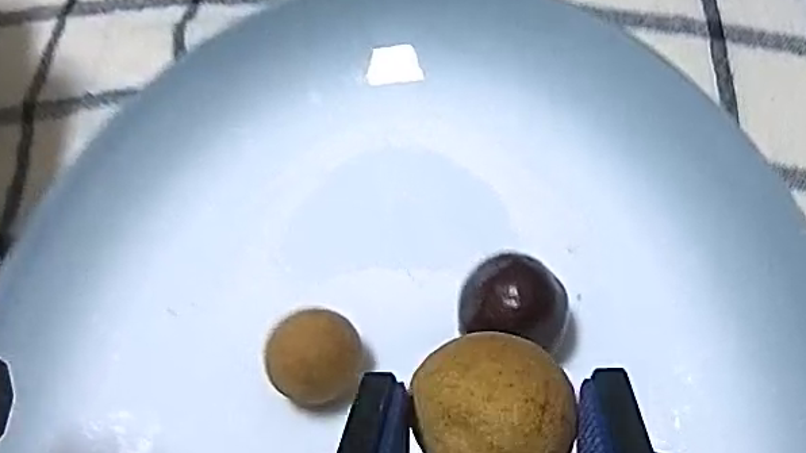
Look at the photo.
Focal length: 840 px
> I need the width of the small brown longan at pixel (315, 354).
Somewhere near 0.024 meters.
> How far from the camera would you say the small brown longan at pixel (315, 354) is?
Around 0.189 meters.
